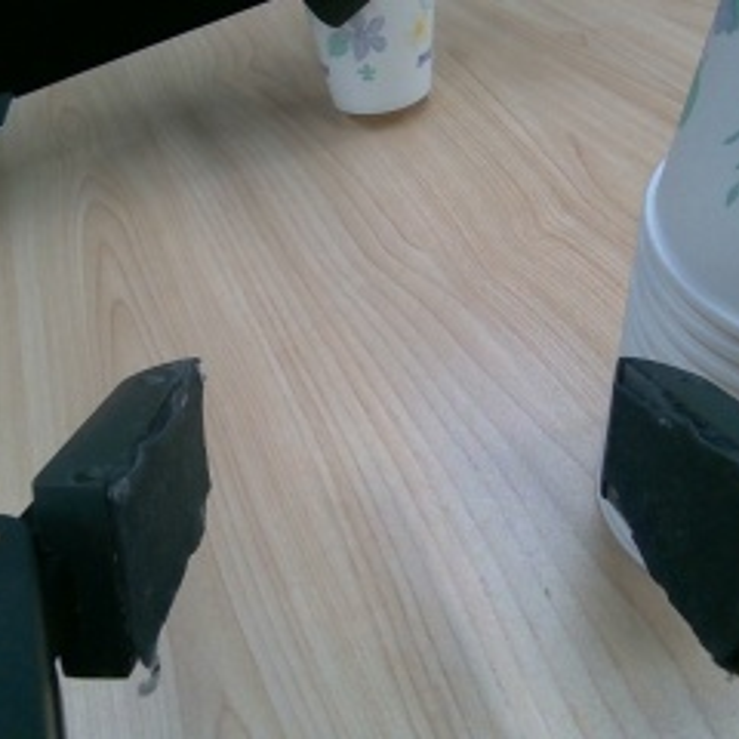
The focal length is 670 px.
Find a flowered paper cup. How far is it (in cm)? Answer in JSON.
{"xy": [374, 53], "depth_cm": 31.4}
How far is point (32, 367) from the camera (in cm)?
28.7
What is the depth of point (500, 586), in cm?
18.9
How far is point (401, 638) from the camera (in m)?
0.185
